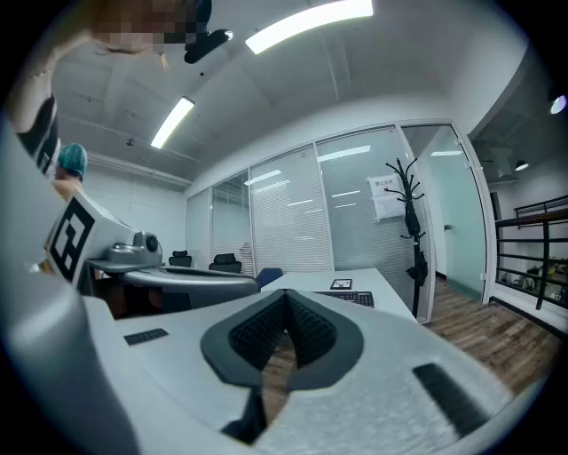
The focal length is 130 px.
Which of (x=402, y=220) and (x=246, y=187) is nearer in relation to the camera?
(x=402, y=220)

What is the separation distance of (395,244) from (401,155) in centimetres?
98.5

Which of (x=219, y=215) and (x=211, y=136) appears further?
(x=211, y=136)

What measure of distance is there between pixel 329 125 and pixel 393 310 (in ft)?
6.621

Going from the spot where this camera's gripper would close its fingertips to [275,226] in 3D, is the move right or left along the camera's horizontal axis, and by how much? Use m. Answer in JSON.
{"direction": "left", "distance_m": 0.122}

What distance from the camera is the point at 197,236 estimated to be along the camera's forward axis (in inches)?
104.04

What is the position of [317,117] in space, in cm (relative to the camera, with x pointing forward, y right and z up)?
(160.4, 46.3, 151.3)

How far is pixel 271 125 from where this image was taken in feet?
6.423

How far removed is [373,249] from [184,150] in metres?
4.495

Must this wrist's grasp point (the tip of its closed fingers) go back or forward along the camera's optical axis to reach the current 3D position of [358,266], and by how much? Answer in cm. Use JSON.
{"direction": "forward", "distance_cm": 116.7}

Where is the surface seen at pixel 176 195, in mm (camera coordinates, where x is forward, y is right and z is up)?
(2898, -2876, 700)

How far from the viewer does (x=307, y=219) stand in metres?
1.572

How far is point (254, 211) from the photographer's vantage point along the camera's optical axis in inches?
76.66

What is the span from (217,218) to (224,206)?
268 millimetres

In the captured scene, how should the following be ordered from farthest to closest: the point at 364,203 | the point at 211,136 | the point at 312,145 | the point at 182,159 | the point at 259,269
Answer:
the point at 182,159 > the point at 211,136 > the point at 259,269 > the point at 312,145 > the point at 364,203

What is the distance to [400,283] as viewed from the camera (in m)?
1.042

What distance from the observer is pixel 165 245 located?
245.1cm

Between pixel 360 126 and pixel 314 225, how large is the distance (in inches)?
54.40

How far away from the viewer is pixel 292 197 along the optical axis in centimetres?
168.8

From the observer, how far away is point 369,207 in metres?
1.268

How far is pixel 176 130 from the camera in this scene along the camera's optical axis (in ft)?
6.962

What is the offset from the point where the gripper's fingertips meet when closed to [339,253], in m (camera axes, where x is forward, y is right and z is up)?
(1.270, 0.601, -0.289)

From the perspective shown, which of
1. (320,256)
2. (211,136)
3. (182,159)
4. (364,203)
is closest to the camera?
(364,203)

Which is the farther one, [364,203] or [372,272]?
[364,203]

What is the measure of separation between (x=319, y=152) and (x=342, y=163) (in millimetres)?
340

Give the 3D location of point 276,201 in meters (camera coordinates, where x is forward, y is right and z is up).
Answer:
(1.788, -0.119, 0.289)

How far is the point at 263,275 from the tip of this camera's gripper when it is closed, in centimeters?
160.3
